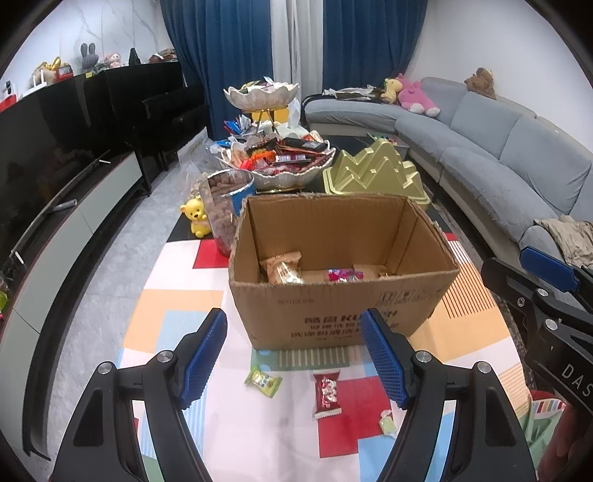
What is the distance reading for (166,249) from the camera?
0.447 metres

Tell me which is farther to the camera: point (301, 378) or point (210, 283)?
point (210, 283)

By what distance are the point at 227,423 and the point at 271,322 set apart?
155 millimetres

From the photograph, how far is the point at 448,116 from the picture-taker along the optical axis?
1.459 m

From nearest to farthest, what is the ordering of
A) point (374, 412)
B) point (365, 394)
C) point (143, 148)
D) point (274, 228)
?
point (374, 412) → point (365, 394) → point (274, 228) → point (143, 148)

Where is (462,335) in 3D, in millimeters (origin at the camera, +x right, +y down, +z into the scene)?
(277, 137, 281)

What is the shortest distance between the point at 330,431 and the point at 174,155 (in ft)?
8.230

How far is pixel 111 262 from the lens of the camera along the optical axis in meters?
0.990

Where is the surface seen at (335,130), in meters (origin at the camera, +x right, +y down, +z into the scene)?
(0.342, -0.992, 1.659)

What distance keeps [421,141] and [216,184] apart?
141.6 centimetres

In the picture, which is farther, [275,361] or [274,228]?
[274,228]

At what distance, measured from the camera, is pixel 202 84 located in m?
1.855

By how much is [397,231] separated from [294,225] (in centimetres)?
16.1

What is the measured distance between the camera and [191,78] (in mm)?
1827

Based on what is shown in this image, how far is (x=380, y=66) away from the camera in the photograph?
1807 mm

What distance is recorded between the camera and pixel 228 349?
295mm

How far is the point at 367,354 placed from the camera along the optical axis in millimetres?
283

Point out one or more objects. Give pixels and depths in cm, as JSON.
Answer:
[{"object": "open cardboard box", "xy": [343, 296], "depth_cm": 19.9}, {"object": "green packet", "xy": [263, 381], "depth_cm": 25.0}, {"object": "red packet", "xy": [327, 393], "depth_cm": 23.2}]
